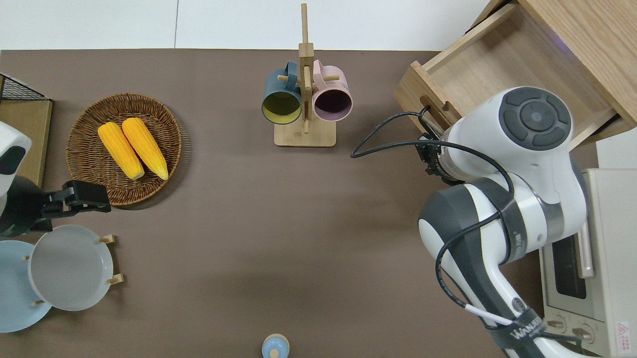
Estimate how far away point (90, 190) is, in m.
0.450
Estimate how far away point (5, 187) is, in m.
0.347
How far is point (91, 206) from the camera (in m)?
0.473
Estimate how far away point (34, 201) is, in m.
0.395
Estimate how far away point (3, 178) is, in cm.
34.3
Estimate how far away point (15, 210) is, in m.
0.371
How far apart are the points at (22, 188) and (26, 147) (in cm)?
6.1
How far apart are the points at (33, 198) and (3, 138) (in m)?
0.084
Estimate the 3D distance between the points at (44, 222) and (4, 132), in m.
0.218
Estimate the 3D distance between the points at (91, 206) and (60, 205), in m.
0.045
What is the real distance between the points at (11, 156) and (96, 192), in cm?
13.6
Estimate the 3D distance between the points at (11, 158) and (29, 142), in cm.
2.2
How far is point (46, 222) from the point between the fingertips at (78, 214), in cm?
4.3
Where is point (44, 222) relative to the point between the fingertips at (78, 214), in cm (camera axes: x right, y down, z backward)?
-4.0, 1.0, 1.3
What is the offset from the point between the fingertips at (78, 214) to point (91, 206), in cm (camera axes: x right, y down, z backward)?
5.1, -1.6, 4.8
